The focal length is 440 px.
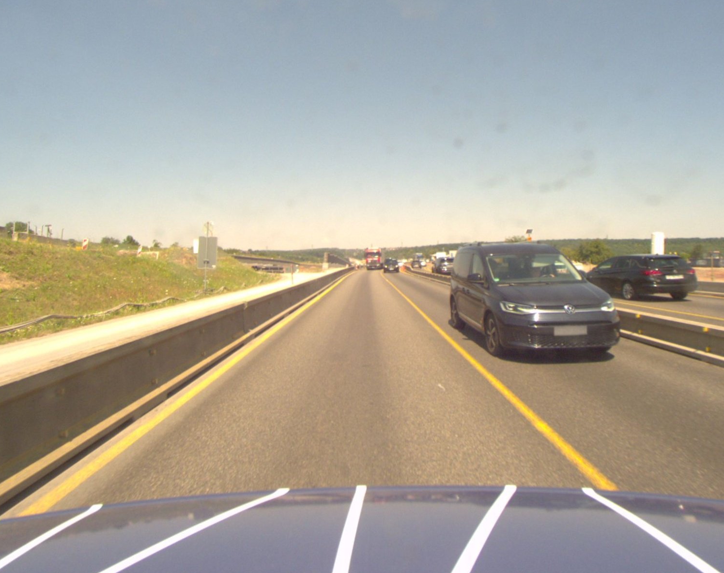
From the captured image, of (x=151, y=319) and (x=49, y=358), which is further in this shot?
(x=151, y=319)

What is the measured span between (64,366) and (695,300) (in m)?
16.4

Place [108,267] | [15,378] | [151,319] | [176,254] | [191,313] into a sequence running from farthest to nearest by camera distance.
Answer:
1. [176,254]
2. [108,267]
3. [191,313]
4. [151,319]
5. [15,378]

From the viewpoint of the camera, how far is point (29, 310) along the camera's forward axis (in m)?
15.6

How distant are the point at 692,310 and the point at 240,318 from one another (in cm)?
1203

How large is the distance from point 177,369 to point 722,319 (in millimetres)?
12017

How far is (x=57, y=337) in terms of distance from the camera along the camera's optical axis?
38.5 ft

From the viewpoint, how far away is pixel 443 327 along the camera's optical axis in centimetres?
1060

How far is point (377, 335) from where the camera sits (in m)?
9.81

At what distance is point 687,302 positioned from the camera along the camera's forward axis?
14129mm

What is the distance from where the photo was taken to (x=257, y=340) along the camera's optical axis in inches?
380

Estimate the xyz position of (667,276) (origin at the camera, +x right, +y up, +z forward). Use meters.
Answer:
(8.79, 0.31, 12.68)

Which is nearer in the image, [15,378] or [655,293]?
[15,378]

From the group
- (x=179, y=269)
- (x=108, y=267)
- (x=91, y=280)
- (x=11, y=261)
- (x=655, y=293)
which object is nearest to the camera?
(x=655, y=293)

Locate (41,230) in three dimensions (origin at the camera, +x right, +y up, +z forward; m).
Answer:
(-18.79, 3.31, 25.74)

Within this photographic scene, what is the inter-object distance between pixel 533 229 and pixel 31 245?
3273cm

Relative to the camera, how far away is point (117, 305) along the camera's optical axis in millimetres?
18505

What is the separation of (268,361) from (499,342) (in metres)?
4.35

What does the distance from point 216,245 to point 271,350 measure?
20.6 metres

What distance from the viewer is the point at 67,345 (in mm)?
10023

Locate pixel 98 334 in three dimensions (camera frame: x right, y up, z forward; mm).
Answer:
(-6842, -1223, 11529)

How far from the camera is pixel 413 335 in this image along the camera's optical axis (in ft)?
31.8
